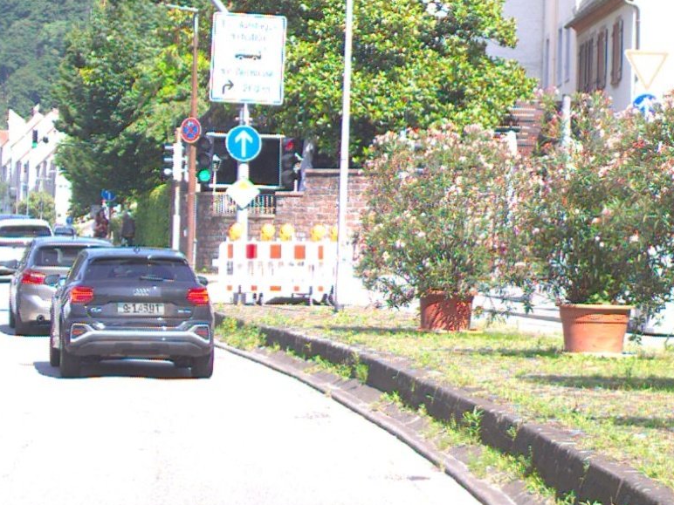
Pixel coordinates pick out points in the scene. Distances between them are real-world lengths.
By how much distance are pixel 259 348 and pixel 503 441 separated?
19285 mm

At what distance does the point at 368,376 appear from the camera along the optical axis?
32561mm

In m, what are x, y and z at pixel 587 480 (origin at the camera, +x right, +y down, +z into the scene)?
(1.46, 1.32, 17.41)

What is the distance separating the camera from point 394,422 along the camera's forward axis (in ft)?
88.5

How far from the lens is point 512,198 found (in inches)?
1479

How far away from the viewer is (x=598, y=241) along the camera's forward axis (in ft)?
103

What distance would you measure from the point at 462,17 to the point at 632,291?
41.5 metres

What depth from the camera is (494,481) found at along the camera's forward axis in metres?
19.9

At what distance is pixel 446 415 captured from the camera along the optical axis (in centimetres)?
2584

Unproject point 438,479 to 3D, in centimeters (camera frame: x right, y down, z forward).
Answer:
(70, 155, 2052)

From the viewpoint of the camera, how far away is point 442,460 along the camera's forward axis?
22.4 m

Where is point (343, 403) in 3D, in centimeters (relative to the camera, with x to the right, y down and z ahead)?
(7, 149, 2973)

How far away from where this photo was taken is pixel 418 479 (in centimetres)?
2053

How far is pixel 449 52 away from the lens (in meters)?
72.8
